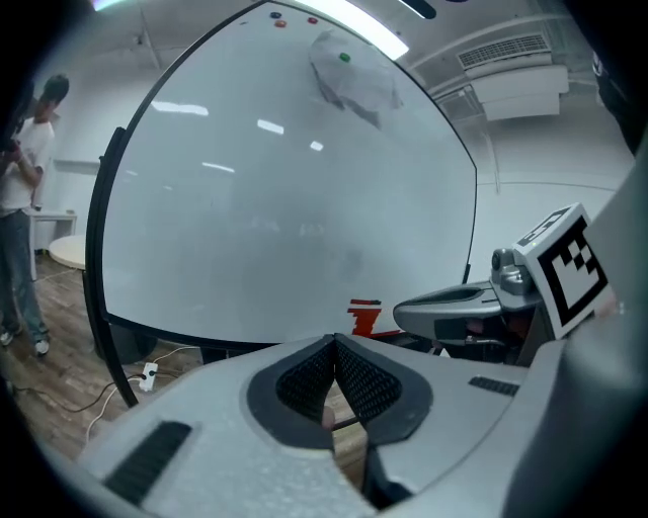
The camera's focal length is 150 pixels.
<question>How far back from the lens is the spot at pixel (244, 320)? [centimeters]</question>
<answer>23.4 centimetres</answer>
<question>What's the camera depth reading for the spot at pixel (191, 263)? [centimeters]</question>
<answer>18.6 centimetres</answer>
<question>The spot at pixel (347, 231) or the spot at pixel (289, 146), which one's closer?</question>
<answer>the spot at pixel (289, 146)</answer>
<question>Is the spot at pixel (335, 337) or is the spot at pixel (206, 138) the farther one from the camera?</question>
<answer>the spot at pixel (206, 138)</answer>
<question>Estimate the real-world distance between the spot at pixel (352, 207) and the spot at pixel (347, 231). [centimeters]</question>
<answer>4.7 centimetres</answer>
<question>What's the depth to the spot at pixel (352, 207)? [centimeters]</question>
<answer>29.0 centimetres</answer>
